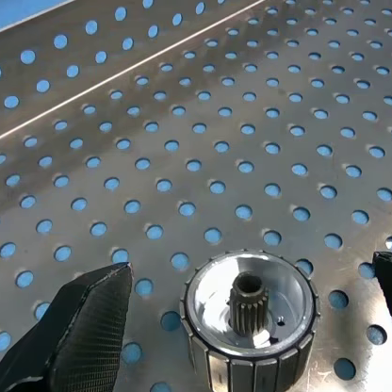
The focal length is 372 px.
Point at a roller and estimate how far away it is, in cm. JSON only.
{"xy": [248, 324], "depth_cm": 9.2}
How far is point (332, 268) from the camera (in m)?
0.131
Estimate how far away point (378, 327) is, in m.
0.119
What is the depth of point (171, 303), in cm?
12.5
